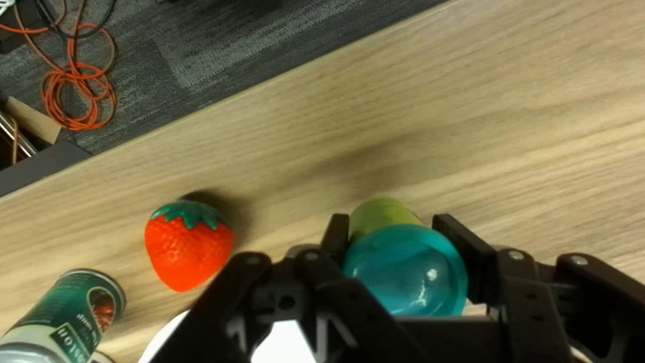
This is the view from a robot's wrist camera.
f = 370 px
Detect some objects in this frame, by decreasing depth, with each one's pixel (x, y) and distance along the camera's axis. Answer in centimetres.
- orange cable: [91, 82], 123.4 cm
- cardboard box: [52, 157], 122.8 cm
- green tin can: [68, 323], 20.3 cm
- red toy strawberry: [187, 243], 18.5 cm

